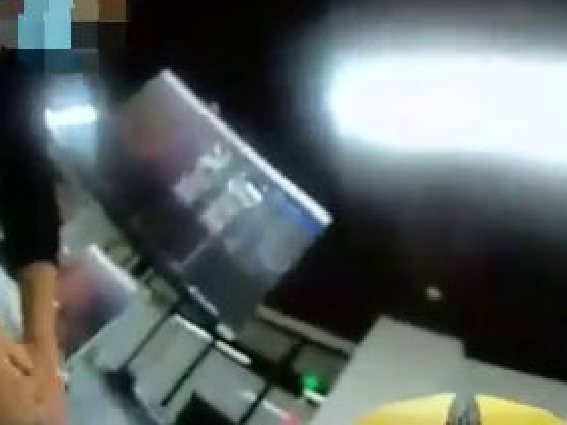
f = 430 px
### Which is nearer to us in this shot, the dark screen seen at (211, 193) or pixel (555, 294)?
[A] pixel (555, 294)
[B] the dark screen seen at (211, 193)
[B]

### How far is pixel (130, 343) from where the picture was taken?
[A] 5.1 m
[B] 8.9 m
[A]

### Along the viewing direction, how far away is pixel (258, 324)?
[A] 22.1 m
[B] 4.8 m
[C] 10.3 m
[D] 2.2 m
[B]

### Give me the depth of pixel (270, 371).
[A] 4.2 m
[B] 6.1 m
[A]

### Tell me the distance from the viewpoint to pixel (557, 312).
[A] 1.5 m
[B] 2.4 m
[B]

### What distance separates the dark screen seen at (211, 193) from pixel (130, 343)?
[A] 7.0 m
[B] 4.8 m
[B]

### Range to pixel (213, 126)?
[A] 0.5 m
[B] 3.7 m
[C] 1.0 m
[D] 1.9 m
[C]

### Need depth of pixel (254, 256) from the camera.
[A] 0.3 m
[B] 0.9 m
[C] 0.5 m
[B]

